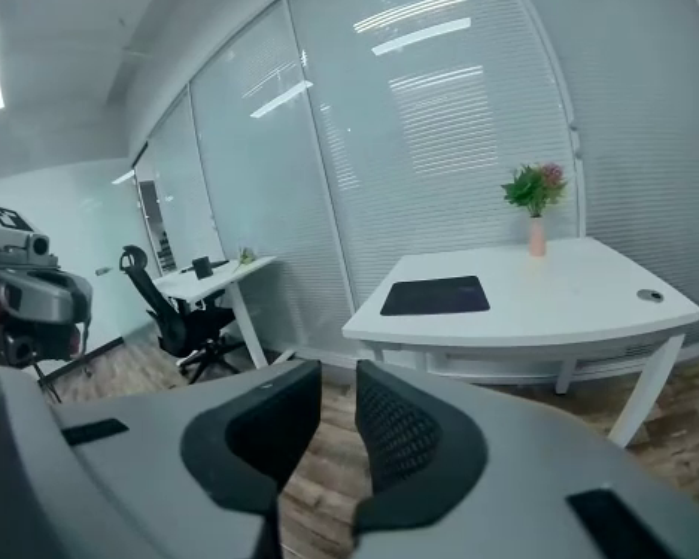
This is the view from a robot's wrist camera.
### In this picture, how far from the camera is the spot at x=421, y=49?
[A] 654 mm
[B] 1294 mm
A

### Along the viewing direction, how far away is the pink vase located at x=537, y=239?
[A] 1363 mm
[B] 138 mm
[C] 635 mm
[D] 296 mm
C

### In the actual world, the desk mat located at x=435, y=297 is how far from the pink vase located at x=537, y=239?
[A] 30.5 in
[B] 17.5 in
B

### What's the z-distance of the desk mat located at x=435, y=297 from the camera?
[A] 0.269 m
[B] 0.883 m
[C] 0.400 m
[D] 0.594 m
D

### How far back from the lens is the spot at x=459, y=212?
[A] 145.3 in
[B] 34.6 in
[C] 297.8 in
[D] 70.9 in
B

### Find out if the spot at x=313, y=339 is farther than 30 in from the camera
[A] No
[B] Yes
B

